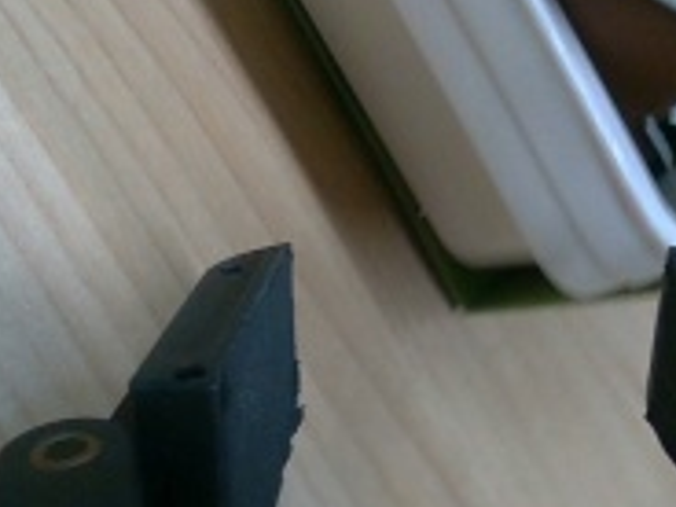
Of the two, pixel (203,501) and pixel (60,75), the farther is pixel (60,75).
The distance separating the tray at (483,112) and pixel (159,431) is roughly 7 cm.
Relative to the camera, the tray at (483,112) sits at a depth of 12 cm.
The z-distance from the camera to pixel (130,240) is 12 cm.
The distance separating pixel (60,75) and pixel (130,240) is roughly 3 cm.
